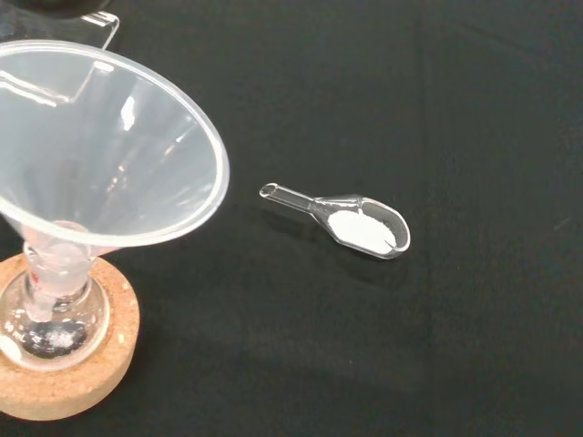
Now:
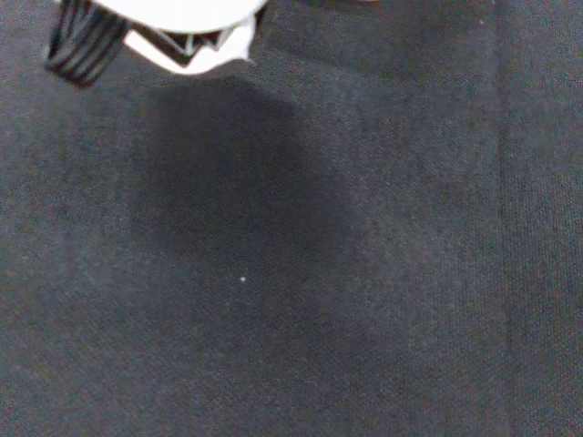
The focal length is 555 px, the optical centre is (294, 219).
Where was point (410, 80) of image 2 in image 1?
[401, 287]
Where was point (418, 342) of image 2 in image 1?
[408, 385]
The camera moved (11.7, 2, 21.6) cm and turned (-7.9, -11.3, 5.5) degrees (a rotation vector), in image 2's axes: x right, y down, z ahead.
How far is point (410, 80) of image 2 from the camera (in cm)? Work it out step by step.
In image 1: (401, 287)
Lens distortion: small
With the camera's turn undone = (401, 287) rotated by (7.9, 11.3, -5.5) degrees = (522, 195)
Parallax in y = 195 - 80 = 115 px
Pixels from centre = 195 - 219 = -24 px
Depth = (focal length * move down - pixels from centre * move ahead) / parallax = (555 * 2 - (-24) * 21.6) / 115 = (1110 - (-518.4)) / 115 = 1628.4 / 115 = 14.2 cm
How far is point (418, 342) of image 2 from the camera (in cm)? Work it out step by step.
In image 1: (408, 385)
Lens distortion: small
With the camera's turn undone = (408, 385) rotated by (7.9, 11.3, -5.5) degrees = (536, 295)
Parallax in x = 536 - 418 = 118 px
Pixels from centre = 536 - 294 = 242 px
Depth = (focal length * move right - pixels from centre * move ahead) / parallax = (555 * 11.7 - 242 * 21.6) / 118 = (6493.5 - 5227.2) / 118 = 1266.3 / 118 = 10.7 cm
